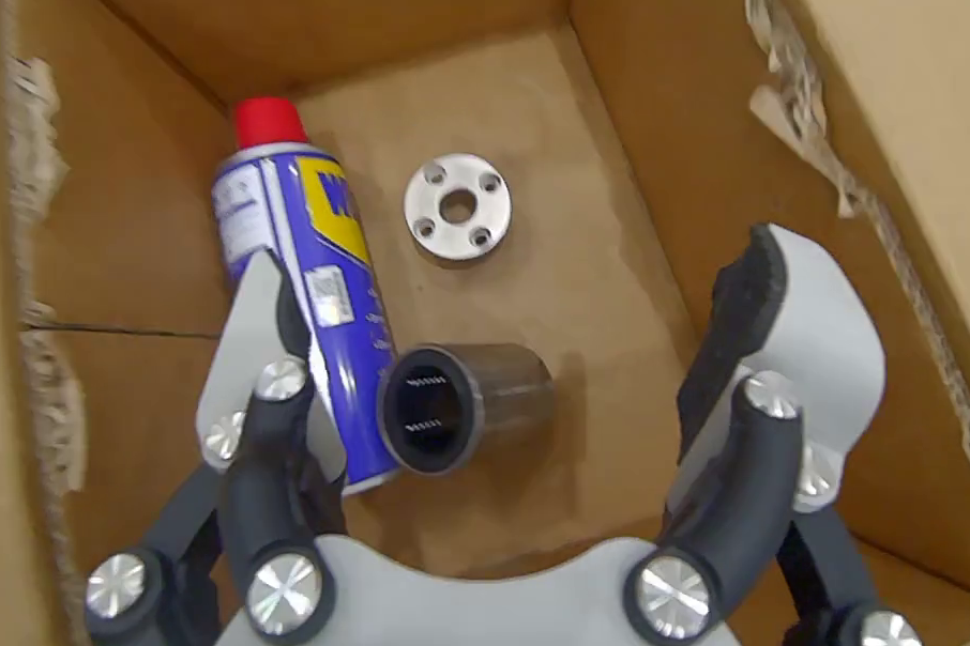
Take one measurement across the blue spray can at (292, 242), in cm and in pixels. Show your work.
Actual size ≈ 19.1 cm
Endpoints: (249, 99), (367, 488)
Apparent size = √((367 - 249)² + (488 - 99)²) = 407 px
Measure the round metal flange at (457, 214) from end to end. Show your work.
Actual size ≈ 5.7 cm
Endpoints: (457, 153), (457, 261)
Apparent size = 261 - 153 = 108 px
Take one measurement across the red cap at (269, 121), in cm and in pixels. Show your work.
Actual size ≈ 3.2 cm
Endpoints: (234, 125), (299, 118)
Apparent size = √((299 - 234)² + (125 - 118)²) = 65 px
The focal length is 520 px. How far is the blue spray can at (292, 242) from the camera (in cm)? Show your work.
Depth = focal length · actual size / apparent size = 520 · 19.1 / 407 = 24.4 cm
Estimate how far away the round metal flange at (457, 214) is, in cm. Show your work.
Depth = focal length · actual size / apparent size = 520 · 5.7 / 108 = 27.4 cm
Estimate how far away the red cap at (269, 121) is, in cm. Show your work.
Depth = focal length · actual size / apparent size = 520 · 3.2 / 65 = 25.6 cm
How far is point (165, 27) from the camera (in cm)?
23.3
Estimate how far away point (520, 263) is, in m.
0.283
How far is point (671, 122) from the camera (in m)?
0.233
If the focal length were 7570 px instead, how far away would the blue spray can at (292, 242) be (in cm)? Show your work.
Depth = focal length · actual size / apparent size = 7570 · 19.1 / 407 = 355.3 cm
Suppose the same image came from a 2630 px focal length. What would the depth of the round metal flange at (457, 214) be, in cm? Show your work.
Depth = focal length · actual size / apparent size = 2630 · 5.7 / 108 = 138.8 cm
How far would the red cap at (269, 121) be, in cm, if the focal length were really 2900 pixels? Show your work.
Depth = focal length · actual size / apparent size = 2900 · 3.2 / 65 = 142.8 cm
